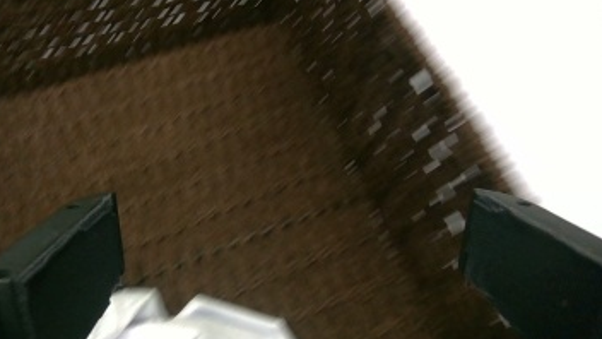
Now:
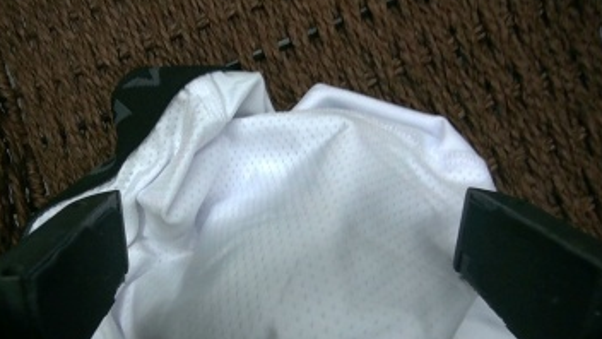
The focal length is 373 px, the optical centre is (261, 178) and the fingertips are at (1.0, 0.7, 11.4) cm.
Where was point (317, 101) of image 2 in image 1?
[192, 311]
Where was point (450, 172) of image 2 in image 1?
out of view
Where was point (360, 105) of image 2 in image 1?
[221, 313]
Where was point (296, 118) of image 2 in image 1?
[168, 329]
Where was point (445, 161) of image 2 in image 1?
out of view
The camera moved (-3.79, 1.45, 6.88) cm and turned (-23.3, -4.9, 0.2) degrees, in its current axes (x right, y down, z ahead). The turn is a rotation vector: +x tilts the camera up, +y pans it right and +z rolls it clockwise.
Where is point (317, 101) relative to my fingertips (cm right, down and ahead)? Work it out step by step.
Same point in image 1: (192, 311)
Lens distortion: small
Without the rotation = (192, 311) rotated by (23.3, 4.9, -0.2) degrees = (228, 154)
Parallax in x = 228 - 317 = -89 px
Pixels from centre = 228 - 261 = -33 px
Depth = (focal length · move right - pixels from centre · move ahead) / parallax = (373 · (-3.79) - (-33) · 6.88) / (-89) = (-1413.67 - (-227.04)) / (-89) = -1186.63 / (-89) = 13.3 cm
Right of the camera = (x - centre x) · depth / focal length = (317 - 261) · 13.3 / 373 = 2.0 cm
Down from the camera = (y - centre y) · depth / focal length = (101 - 178) · 13.3 / 373 = -2.7 cm
Offset = (right, down, depth) - fingertips = (2.0, -2.7, 13.3) - (1.0, 0.7, 11.4) = (1.0, -3.4, 1.9) cm
Is that point where the fingertips would close? no
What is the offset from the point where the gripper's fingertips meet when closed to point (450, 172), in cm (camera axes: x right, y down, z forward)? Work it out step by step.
Same point in image 1: out of view, so can't triangulate
Depth by eye ≈ 11.8 cm
Right of the camera = (x - centre x) · depth / focal length = (450 - 261) · 11.8 / 373 = 6.0 cm
Down from the camera = (y - centre y) · depth / focal length = (172 - 178) · 11.8 / 373 = -0.2 cm
Offset = (right, down, depth) - fingertips = (6.0, -0.2, 11.8) - (1.0, 0.7, 11.4) = (5.0, -0.9, 0.4) cm
Is that point where the fingertips would close? no
